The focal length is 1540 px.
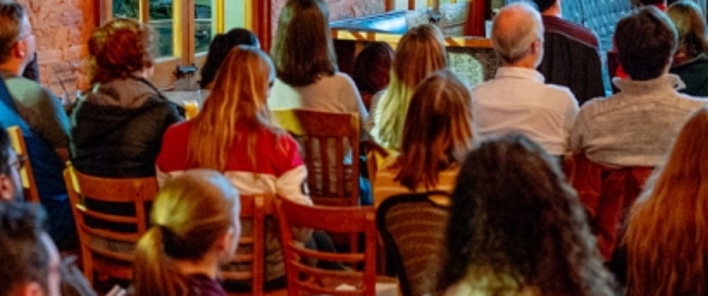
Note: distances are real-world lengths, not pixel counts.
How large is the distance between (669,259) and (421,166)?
82 centimetres

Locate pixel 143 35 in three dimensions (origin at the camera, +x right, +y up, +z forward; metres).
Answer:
(-0.69, 0.37, 5.07)

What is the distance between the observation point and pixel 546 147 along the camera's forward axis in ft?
16.8

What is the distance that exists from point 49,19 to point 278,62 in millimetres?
2109

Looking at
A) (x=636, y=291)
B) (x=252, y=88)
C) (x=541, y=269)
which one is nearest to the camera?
(x=541, y=269)

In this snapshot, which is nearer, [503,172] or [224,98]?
[503,172]

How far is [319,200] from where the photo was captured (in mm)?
5229

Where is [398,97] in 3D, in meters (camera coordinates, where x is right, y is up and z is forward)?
(0.15, 0.17, 5.27)

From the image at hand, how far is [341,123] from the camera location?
201 inches

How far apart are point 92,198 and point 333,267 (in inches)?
35.6

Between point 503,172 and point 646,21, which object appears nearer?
point 503,172

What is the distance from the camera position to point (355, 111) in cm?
570

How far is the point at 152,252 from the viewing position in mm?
2971

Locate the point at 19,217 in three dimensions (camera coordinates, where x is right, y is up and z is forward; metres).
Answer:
(-0.53, -0.11, 2.43)

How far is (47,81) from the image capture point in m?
7.47

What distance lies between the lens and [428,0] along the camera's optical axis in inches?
452

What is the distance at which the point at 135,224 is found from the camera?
4.93 meters

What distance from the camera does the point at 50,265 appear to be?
2430 mm

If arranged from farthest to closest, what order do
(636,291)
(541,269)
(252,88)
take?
(252,88)
(636,291)
(541,269)

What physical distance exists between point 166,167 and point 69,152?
646mm

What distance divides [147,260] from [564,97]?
2460mm

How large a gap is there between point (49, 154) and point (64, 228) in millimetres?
262

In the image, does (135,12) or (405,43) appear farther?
(135,12)
